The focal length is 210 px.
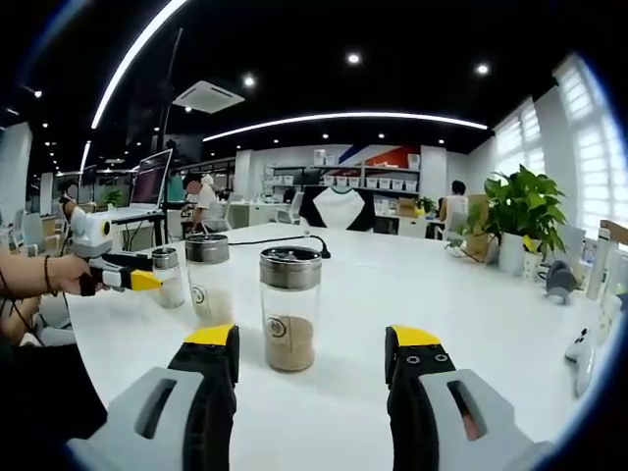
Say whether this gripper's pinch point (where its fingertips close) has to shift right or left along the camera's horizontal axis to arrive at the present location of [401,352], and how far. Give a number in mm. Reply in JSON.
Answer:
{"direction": "right", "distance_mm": 30}

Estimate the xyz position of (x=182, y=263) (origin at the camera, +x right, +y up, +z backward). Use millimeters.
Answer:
(-335, -73, -457)

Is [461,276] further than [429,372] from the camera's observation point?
Yes

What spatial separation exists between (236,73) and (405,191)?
4.232 metres

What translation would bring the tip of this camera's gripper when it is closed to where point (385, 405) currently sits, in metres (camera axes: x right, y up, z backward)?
(0.054, -0.096, -0.001)

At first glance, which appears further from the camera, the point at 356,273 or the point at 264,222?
the point at 264,222

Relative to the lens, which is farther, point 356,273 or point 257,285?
point 356,273

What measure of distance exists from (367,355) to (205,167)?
6534mm

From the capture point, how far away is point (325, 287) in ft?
1.284

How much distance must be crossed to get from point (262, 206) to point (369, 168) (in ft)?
9.482

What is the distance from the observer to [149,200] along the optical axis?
0.634 meters

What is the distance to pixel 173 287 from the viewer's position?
9.95 inches

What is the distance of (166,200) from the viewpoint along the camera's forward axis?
62.04 inches

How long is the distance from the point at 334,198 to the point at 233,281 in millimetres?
1003

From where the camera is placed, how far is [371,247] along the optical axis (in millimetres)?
763

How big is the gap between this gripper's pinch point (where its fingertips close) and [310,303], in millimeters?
44

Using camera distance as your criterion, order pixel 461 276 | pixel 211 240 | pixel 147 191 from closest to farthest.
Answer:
1. pixel 211 240
2. pixel 461 276
3. pixel 147 191

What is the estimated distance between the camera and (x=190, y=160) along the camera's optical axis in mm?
1749

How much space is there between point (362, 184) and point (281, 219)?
238.1cm

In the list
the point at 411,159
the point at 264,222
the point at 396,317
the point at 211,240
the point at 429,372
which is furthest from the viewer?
the point at 411,159

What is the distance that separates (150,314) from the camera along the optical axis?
0.224 meters

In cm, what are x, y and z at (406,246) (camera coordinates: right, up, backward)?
(39.4, -4.9, -79.8)

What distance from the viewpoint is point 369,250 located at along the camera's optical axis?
708mm

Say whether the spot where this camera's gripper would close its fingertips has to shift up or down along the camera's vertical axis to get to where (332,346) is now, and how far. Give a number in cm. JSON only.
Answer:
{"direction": "down", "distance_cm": 7.8}

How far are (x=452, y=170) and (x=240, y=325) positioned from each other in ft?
18.535

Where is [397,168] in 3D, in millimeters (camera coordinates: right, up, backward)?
(2092, 1624, -4551)

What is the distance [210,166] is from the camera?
17.787 feet
